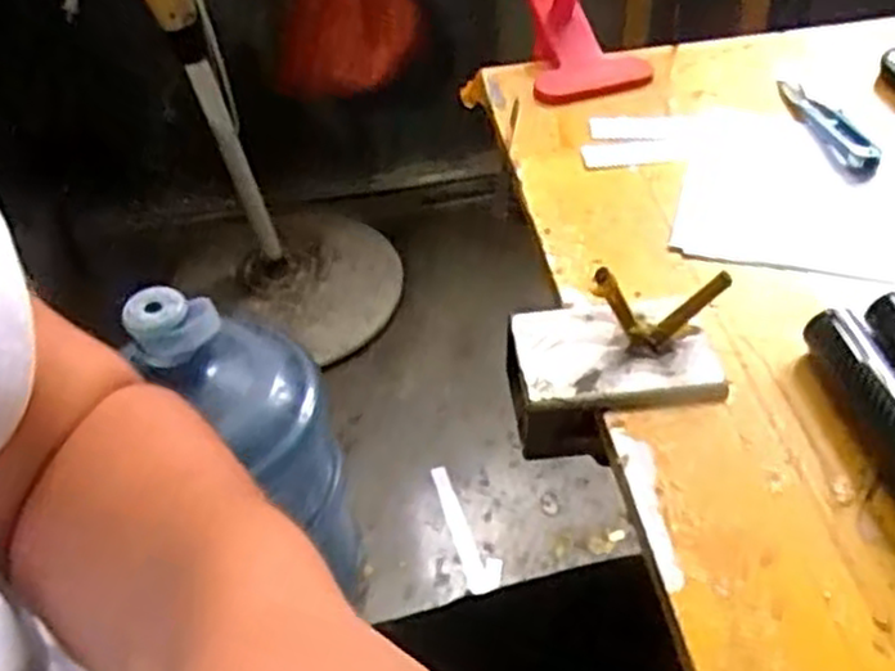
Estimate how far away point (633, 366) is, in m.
0.35
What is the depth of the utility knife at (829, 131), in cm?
49.8
